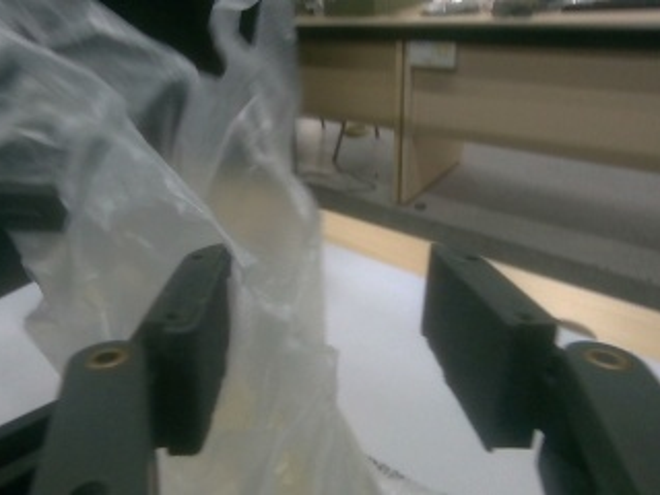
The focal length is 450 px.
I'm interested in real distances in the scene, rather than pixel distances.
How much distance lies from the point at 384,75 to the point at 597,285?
1079 millimetres

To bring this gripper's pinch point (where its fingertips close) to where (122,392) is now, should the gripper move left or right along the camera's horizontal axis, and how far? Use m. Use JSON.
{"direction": "left", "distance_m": 0.025}

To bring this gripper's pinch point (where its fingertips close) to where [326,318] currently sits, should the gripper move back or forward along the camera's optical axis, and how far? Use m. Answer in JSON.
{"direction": "forward", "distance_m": 0.350}

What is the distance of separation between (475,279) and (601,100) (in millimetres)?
1655

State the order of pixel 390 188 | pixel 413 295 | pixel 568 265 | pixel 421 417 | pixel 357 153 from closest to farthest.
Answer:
1. pixel 421 417
2. pixel 413 295
3. pixel 568 265
4. pixel 390 188
5. pixel 357 153

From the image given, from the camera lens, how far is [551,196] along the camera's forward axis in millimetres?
2082

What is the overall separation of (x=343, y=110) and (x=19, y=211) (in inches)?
75.37

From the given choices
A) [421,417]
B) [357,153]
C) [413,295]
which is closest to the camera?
[421,417]

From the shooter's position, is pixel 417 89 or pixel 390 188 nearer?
pixel 417 89

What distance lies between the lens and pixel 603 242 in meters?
1.78

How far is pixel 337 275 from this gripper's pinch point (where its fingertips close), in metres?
0.41

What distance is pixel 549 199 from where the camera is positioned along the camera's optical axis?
207.1cm

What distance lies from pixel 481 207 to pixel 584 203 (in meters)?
0.43

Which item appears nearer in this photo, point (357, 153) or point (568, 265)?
point (568, 265)

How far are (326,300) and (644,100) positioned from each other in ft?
4.56

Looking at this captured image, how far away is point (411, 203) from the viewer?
2.09 meters

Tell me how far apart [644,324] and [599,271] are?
1309mm

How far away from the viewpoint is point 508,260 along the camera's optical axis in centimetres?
169.7

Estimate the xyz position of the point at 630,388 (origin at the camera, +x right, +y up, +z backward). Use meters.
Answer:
(0.042, -0.020, -0.067)

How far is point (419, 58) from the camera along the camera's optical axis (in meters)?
1.71

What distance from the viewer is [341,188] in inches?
88.91

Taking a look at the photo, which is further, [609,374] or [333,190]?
[333,190]

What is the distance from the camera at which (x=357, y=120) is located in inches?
78.14

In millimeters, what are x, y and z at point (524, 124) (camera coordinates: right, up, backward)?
(672, 427, -1619)

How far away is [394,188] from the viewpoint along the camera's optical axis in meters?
2.06

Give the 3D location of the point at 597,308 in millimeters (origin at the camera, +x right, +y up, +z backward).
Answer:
(277, -64, -493)

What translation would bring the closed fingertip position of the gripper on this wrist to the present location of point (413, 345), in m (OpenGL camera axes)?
(0.078, -0.085, -0.315)
